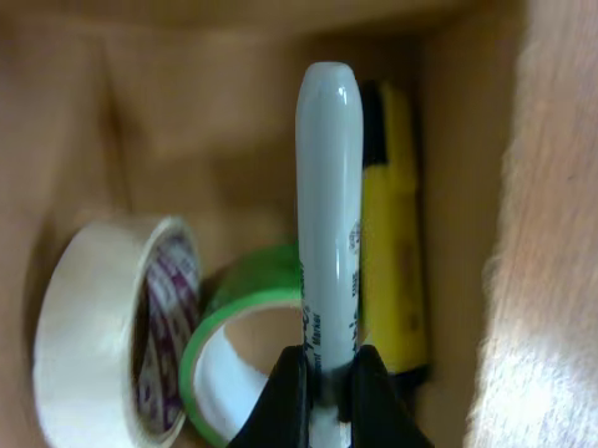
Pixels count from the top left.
Input: From the green tape roll seen at (236, 349), how far is the white tape roll seen at (100, 330) (centimetres)? Leave out the unit.
Output: 9.9
Input: From the yellow highlighter seen at (394, 224), how far is the white marker seen at (329, 198) (centimetres)? Leave out the unit.
Output: 7.8
Input: From the surface at (563, 223), how far is the surface at (49, 393) (centimetres)? Leave out the unit.
Output: 22.4
Input: From the surface at (274, 52), how far is the surface at (484, 316) (centimetres)? Leave out the unit.
Output: 16.9
Input: From the surface at (116, 366), how far is the surface at (348, 93) (centimetres)? Leave out the unit.
Output: 11.5
Input: Okay, the green tape roll seen at (236, 349) versus the white marker seen at (329, 198): which one's closer to the camera?
Output: white marker
Input: depth from camera for the surface at (348, 93)
Measure in centimetres. Leave out the unit.
Output: 6.5
